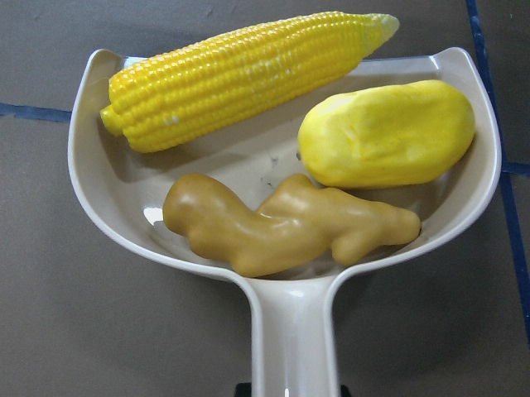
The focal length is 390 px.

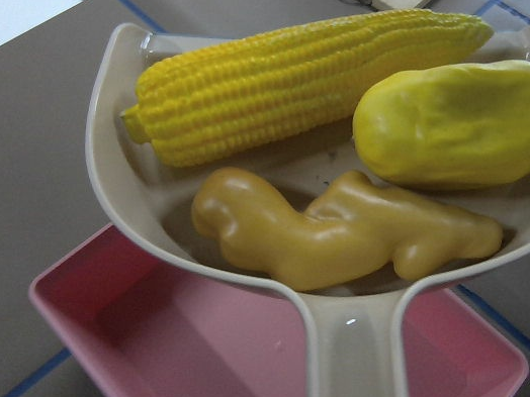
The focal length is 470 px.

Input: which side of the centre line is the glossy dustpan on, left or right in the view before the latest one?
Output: Left
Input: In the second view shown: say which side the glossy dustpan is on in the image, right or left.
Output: Right
